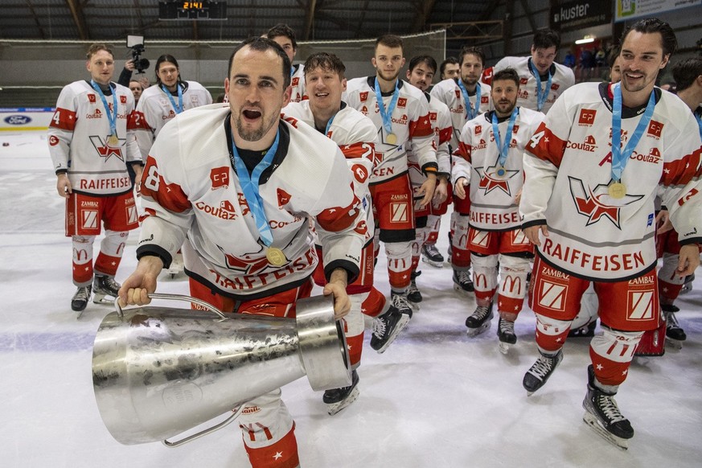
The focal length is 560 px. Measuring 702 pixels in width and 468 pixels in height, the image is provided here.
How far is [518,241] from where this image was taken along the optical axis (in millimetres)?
3359

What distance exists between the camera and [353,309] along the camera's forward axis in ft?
8.98

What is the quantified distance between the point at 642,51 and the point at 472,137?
152cm

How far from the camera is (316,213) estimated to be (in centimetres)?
187

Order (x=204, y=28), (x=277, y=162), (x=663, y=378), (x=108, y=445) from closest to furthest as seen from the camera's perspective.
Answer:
(x=277, y=162) → (x=108, y=445) → (x=663, y=378) → (x=204, y=28)

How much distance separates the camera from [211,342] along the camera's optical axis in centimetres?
148

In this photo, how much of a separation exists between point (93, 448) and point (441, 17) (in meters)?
21.5

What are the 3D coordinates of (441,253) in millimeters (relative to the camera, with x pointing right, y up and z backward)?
(913, -198, -5605)

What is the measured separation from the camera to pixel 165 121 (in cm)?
482

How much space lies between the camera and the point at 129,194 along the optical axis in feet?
13.7

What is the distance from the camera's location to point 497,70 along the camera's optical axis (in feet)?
13.9

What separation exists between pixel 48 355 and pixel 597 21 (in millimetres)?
15649

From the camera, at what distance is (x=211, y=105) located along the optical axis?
195 centimetres

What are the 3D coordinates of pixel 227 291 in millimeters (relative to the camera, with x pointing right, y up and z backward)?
(-442, -205, -1990)

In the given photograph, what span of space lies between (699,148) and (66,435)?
291cm

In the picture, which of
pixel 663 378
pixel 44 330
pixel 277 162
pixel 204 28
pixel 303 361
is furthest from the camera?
pixel 204 28

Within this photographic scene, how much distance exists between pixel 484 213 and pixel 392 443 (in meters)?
1.69

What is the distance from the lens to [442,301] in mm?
4254

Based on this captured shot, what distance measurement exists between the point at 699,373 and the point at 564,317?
1164mm

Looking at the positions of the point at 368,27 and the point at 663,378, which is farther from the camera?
the point at 368,27

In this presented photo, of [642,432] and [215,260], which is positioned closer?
[215,260]

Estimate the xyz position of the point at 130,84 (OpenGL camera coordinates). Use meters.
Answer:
(-2.57, 1.75, -6.50)

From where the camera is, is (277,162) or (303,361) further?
(277,162)
